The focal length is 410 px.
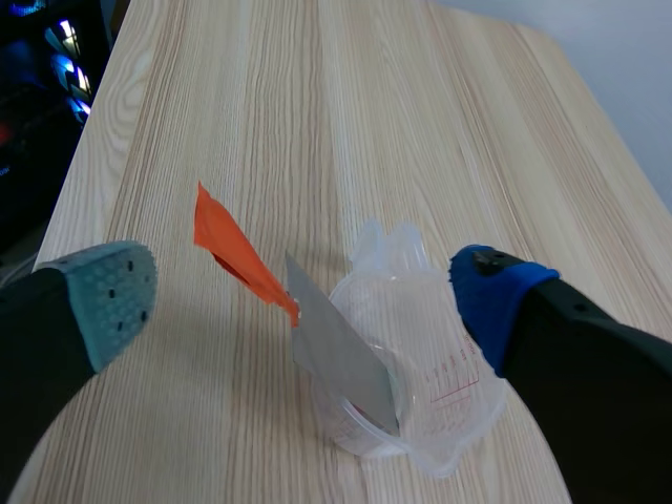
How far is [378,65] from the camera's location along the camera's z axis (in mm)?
475

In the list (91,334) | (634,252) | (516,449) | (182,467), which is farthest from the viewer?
(634,252)

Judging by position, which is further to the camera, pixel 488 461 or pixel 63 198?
pixel 63 198

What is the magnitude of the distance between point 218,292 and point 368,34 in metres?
0.393

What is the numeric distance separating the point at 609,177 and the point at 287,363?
0.432 meters

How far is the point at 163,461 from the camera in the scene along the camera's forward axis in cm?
21.6

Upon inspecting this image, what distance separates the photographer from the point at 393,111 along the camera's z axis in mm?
435

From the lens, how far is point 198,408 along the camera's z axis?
235 millimetres

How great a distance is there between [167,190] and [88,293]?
0.780 ft

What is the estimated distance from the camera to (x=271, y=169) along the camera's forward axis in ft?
1.138

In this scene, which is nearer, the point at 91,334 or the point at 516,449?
the point at 91,334

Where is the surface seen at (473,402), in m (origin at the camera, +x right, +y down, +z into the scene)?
(0.064, 0.075, 0.200)

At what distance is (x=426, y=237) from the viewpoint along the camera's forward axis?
351 mm

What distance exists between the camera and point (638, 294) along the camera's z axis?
380 mm

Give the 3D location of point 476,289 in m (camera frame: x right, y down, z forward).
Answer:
(0.035, 0.010, 0.108)

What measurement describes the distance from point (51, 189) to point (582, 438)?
115.9 centimetres

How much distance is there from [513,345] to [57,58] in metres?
1.168

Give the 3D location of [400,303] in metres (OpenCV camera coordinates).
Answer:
(0.043, 0.040, 0.306)

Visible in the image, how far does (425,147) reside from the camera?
1.367 feet

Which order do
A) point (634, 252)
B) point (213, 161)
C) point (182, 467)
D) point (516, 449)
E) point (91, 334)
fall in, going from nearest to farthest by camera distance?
point (91, 334)
point (182, 467)
point (516, 449)
point (213, 161)
point (634, 252)

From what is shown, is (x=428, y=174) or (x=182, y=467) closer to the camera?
(x=182, y=467)

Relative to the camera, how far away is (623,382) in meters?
0.065

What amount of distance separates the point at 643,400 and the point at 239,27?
1.610 feet
